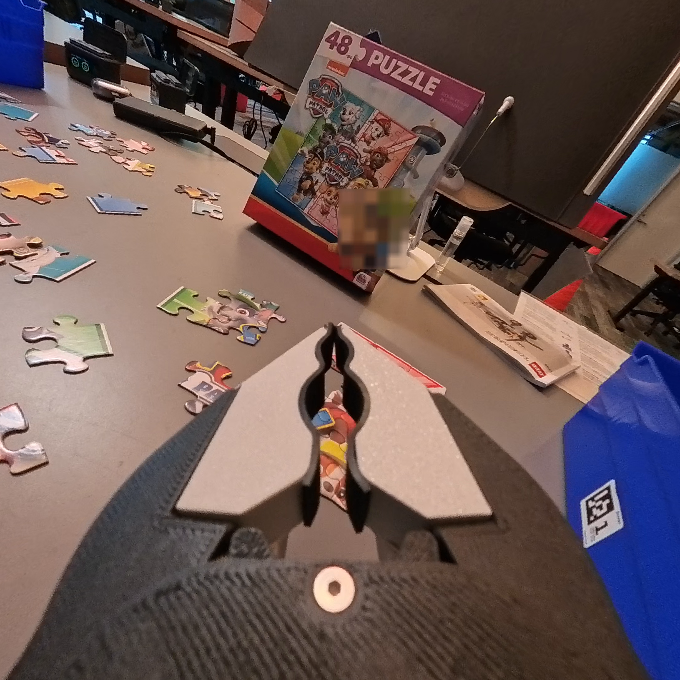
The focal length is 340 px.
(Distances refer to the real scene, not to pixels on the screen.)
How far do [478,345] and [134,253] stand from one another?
0.373 m

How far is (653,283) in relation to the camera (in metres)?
3.620

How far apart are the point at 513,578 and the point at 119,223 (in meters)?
0.387

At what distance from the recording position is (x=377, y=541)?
17.3 centimetres

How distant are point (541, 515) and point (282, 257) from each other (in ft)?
1.220

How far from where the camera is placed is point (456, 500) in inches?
2.57

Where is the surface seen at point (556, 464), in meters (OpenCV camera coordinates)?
(0.185, 0.108, 0.284)

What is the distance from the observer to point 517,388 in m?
0.360

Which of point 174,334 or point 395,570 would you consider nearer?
point 395,570

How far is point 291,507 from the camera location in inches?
2.67

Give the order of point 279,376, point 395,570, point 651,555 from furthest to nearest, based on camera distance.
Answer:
1. point 651,555
2. point 279,376
3. point 395,570

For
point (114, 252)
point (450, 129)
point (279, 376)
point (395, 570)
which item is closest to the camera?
point (395, 570)

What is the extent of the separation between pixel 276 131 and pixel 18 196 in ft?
7.551

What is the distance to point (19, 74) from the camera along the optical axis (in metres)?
0.488

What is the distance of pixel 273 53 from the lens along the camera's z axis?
0.452m

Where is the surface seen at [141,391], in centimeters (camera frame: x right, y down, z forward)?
(-11.7, 3.1, 19.4)

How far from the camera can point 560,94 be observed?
1.177 ft

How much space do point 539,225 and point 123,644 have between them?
1898 mm

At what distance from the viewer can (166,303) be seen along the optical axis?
10.19 inches

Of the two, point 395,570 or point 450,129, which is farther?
point 450,129

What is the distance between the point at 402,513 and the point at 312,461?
22 millimetres

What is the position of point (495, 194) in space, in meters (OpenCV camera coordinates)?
(0.171, -0.160, 0.385)

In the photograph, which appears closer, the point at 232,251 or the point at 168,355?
the point at 168,355
